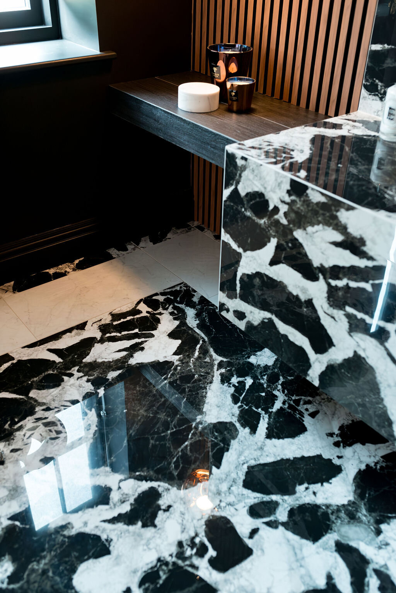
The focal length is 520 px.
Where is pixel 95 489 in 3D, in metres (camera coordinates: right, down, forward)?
(-0.29, 0.54, 1.45)

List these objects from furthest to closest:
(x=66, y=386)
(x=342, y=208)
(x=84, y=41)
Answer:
(x=84, y=41), (x=66, y=386), (x=342, y=208)

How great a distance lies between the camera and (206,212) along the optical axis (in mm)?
2674

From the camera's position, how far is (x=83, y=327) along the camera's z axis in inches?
80.1

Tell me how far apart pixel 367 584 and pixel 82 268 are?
5.57 ft

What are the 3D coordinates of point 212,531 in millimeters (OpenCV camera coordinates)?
(39, 610, 1348)

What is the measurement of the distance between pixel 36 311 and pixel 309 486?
49.6 inches

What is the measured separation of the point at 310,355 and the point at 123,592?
78 cm

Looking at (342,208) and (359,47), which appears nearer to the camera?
(342,208)

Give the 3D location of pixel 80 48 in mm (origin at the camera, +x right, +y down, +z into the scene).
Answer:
(-494, -1044, 2186)

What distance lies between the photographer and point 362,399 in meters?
1.41

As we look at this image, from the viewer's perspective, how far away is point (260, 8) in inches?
77.5

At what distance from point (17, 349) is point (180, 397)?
25.6 inches

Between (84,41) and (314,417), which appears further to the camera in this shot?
(84,41)

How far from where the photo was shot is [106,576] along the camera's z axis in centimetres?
125

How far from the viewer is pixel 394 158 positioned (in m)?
1.50

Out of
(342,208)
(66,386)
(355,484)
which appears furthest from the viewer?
(66,386)

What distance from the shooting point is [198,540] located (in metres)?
1.33

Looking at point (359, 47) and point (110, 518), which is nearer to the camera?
point (110, 518)

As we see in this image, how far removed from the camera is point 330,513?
1400 mm

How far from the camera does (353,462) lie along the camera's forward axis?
154cm

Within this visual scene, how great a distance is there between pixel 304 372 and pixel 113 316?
86cm

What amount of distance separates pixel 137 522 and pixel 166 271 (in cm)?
123
